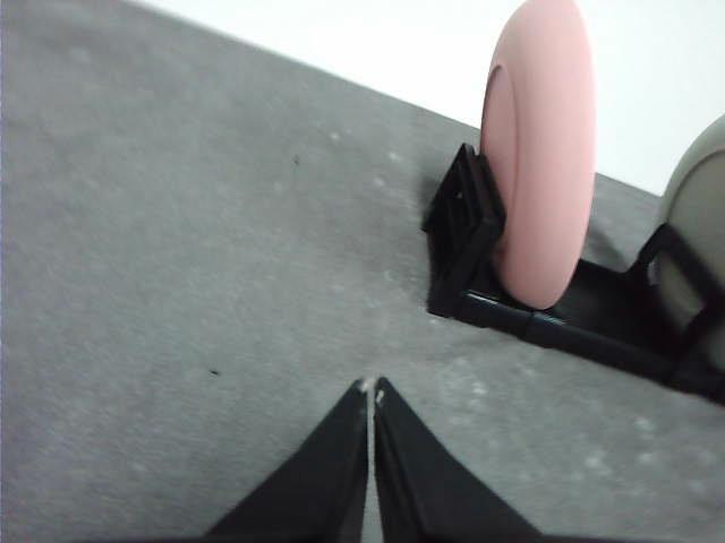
How far does the camera sit from the spot at pixel (184, 80)? Report lengths in centimetres. Just the number.
49.2
Distance from camera to the spot at pixel (232, 181): does it exceed 30 cm?
yes
I want the one farther from the camera, the spot at pixel (40, 510) or the spot at pixel (320, 308).
spot at pixel (320, 308)
Tell me the distance between the spot at pixel (232, 181) and the spot at pixel (17, 485). Report lengths in centimetres. Just the number.
25.1
